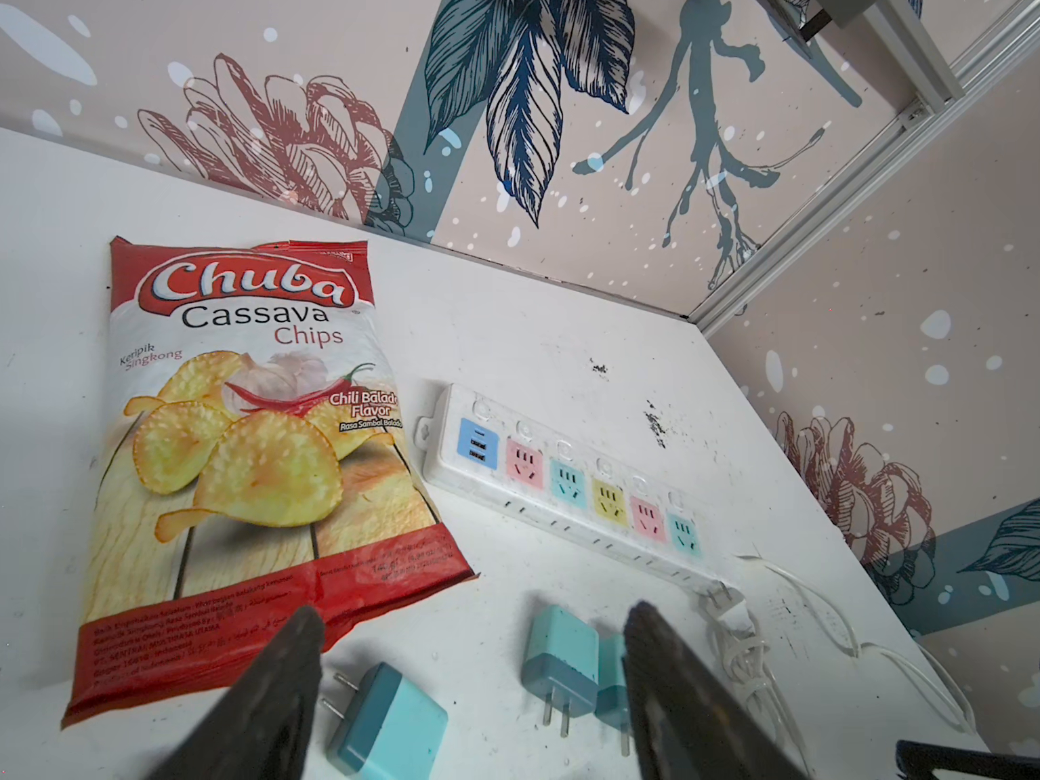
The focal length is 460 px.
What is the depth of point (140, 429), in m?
0.230
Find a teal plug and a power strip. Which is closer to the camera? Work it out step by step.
Teal plug: pixel (557, 673), depth ≈ 27.3 cm
Power strip: pixel (494, 456), depth ≈ 35.1 cm
Comparison: 27.3 < 35.1
Closer: teal plug
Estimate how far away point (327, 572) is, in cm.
23.6
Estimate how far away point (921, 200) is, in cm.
62.3
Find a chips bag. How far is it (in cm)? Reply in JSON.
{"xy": [264, 510], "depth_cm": 23.5}
